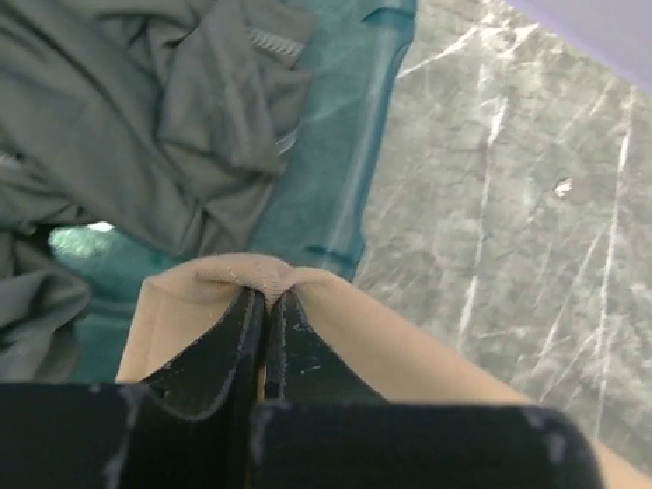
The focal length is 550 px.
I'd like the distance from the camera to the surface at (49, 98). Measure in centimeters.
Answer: Its depth is about 19.8 cm.
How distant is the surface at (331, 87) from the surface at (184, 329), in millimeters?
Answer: 178 mm or so.
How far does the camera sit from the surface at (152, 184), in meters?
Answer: Roughly 0.233 m.
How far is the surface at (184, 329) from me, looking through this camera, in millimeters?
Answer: The camera is 158 mm from the surface at (184, 329).
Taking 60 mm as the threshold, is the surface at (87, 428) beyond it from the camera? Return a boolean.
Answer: False
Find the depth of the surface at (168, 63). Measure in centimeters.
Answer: Close to 22.5 cm.
